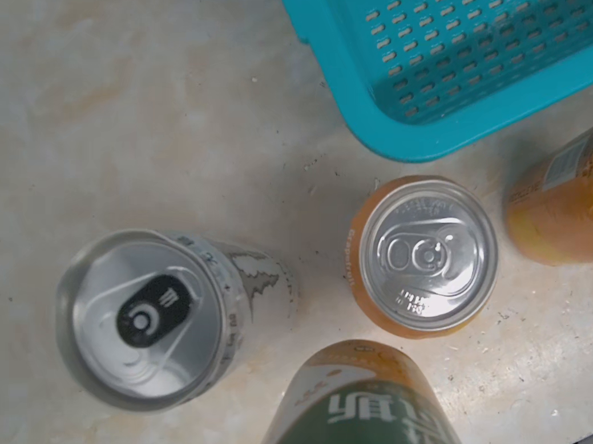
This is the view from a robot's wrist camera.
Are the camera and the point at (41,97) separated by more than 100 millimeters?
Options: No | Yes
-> Yes
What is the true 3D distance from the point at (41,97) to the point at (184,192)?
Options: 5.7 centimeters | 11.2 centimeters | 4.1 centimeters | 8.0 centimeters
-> 11.2 centimeters
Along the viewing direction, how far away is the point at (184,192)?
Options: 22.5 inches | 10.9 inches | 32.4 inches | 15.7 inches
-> 10.9 inches
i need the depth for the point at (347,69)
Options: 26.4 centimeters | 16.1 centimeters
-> 16.1 centimeters
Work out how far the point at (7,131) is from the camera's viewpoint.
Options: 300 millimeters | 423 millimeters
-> 300 millimeters
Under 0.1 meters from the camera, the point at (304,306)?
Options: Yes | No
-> No
